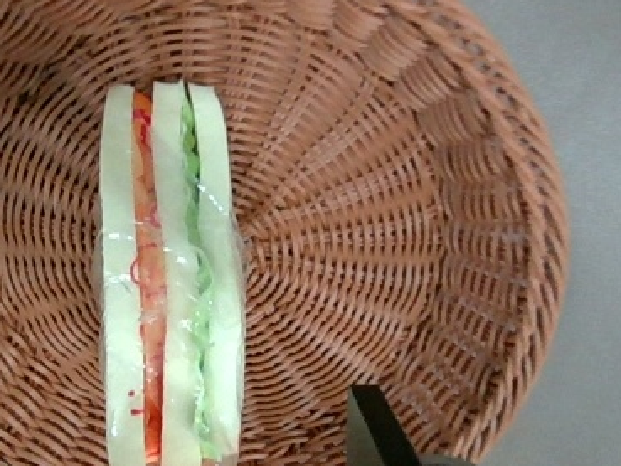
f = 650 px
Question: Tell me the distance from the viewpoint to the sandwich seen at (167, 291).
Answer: around 226 mm

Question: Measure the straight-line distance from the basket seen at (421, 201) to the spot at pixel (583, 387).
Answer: around 140 mm

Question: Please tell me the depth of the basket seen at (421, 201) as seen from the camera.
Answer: around 305 mm

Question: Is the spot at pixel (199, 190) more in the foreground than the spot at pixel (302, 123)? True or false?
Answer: true

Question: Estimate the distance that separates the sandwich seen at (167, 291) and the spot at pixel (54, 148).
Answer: around 109 mm

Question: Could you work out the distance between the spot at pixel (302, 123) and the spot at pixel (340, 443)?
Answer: around 160 mm

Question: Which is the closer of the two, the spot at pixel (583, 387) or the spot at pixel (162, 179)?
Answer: the spot at pixel (162, 179)

